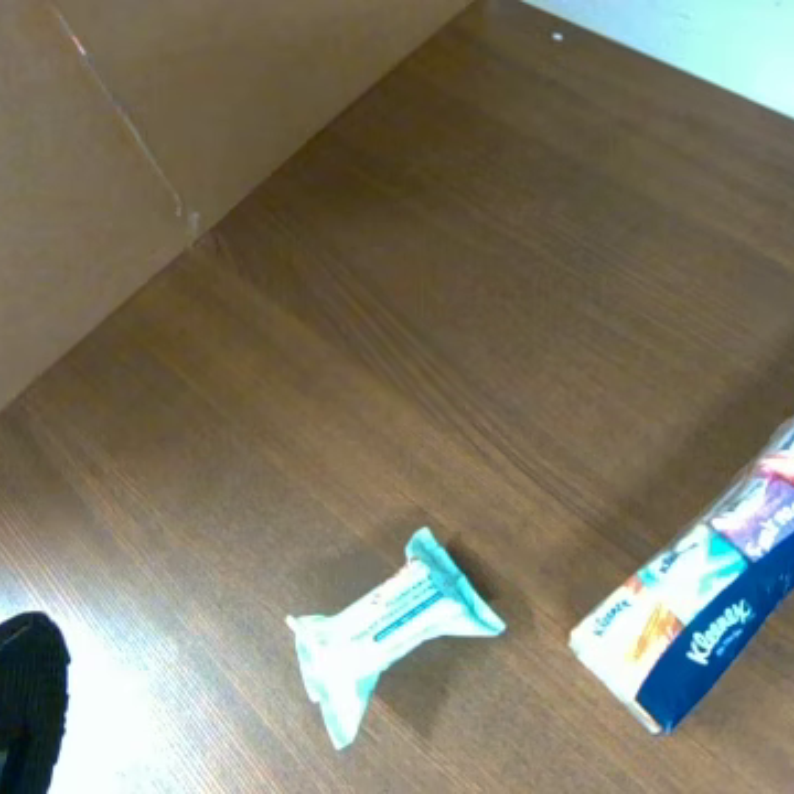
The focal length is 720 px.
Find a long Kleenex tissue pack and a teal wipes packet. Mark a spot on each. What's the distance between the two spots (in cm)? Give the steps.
Long Kleenex tissue pack: at (658, 640), depth ≈ 40.3 cm
Teal wipes packet: at (424, 605), depth ≈ 43.8 cm
Gap across the image ≈ 13.4 cm
Depth gap = 43.8 - 40.3 = 3.5 cm
Straight-line distance = √(gap across the image² + depth gap²) = √(13.4² + 3.5²) = 13.8 cm
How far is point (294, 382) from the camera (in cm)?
57.5
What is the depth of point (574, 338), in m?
0.563
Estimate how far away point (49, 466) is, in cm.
56.7
